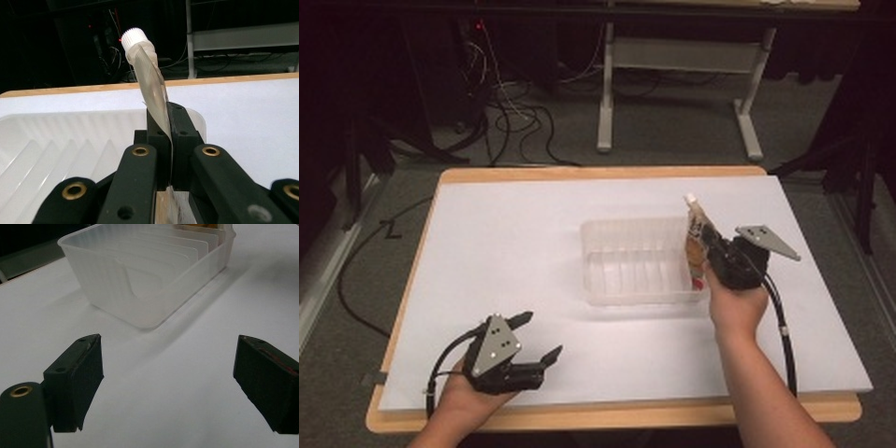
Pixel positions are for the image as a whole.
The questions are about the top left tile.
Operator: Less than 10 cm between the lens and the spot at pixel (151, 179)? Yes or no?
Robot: Yes.
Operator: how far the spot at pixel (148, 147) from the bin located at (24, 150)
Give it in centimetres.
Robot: The actual distance between the spot at pixel (148, 147) and the bin located at (24, 150) is close to 20.1 cm.
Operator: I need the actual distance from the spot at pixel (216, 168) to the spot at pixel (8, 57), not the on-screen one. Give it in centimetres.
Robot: As the crow flies, the spot at pixel (216, 168) to the spot at pixel (8, 57) is 147.7 cm.
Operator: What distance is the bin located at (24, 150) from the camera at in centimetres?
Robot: Relative to the camera, the bin located at (24, 150) sits at a depth of 21.9 cm.
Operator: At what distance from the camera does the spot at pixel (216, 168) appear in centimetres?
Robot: Looking through the camera, the spot at pixel (216, 168) is about 6.3 cm away.
